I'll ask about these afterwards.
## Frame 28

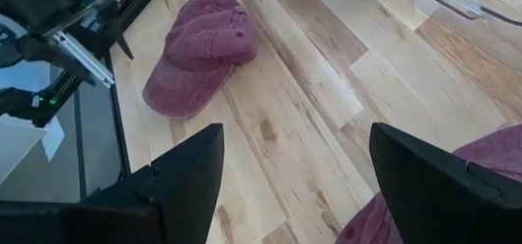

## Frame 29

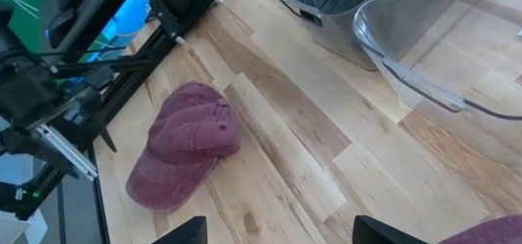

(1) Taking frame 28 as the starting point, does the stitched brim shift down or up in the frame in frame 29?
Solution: down
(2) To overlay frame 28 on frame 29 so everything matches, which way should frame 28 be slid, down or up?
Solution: down
